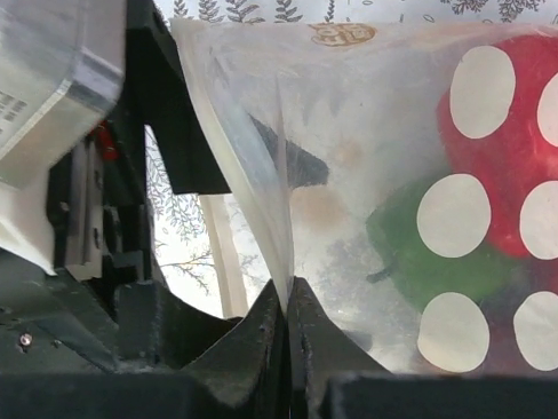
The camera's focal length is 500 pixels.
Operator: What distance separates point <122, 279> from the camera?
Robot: 16.8 centimetres
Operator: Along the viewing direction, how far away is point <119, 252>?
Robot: 17.0 centimetres
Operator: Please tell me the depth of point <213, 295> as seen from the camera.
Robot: 34.8 centimetres
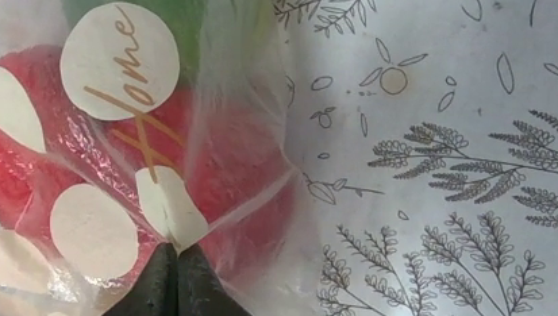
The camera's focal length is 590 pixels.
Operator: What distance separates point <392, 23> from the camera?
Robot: 21.2 centimetres
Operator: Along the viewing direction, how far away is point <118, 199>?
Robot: 14.3 centimetres
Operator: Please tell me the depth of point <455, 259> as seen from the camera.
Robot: 21.9 centimetres
